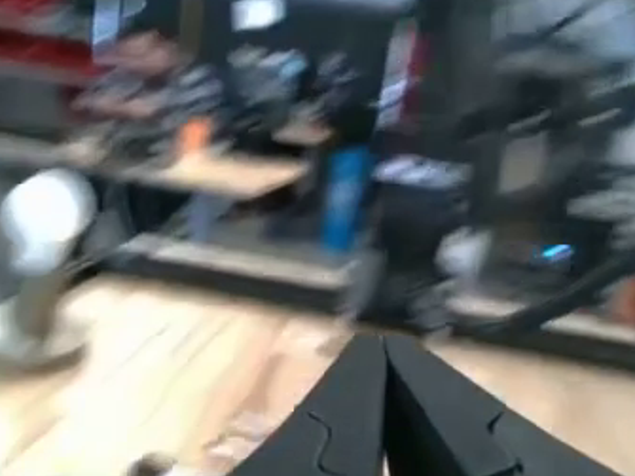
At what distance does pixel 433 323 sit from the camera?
2.318 ft

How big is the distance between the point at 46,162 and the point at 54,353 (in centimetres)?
169.4

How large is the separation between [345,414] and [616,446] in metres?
0.54

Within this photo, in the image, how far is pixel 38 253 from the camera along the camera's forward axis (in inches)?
19.67

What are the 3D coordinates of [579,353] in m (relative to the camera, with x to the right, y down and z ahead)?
(0.305, 0.135, 0.704)

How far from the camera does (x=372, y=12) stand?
12.833ft

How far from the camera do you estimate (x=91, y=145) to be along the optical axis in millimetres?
2156

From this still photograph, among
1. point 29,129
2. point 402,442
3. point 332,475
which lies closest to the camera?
point 332,475

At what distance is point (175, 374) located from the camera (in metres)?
0.54

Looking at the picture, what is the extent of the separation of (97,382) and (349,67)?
3.67 m

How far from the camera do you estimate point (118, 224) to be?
2.23 metres

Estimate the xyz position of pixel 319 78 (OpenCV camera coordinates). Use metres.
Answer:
(0.015, -1.013, 3.951)

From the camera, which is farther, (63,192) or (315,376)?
(315,376)

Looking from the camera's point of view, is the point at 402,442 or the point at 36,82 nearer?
the point at 402,442

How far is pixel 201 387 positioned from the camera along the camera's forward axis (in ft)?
1.71

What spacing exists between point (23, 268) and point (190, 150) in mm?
1907

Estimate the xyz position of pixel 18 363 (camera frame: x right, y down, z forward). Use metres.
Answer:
(-0.239, 0.100, 0.490)

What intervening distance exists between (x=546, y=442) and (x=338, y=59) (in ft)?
13.31

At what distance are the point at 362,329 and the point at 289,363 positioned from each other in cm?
14.0

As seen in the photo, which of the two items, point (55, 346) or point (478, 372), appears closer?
point (55, 346)

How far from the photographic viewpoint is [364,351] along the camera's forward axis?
0.312 ft

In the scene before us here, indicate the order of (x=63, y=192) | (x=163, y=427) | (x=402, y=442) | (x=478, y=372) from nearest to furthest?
(x=402, y=442) < (x=163, y=427) < (x=63, y=192) < (x=478, y=372)

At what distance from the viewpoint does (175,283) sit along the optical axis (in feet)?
2.51
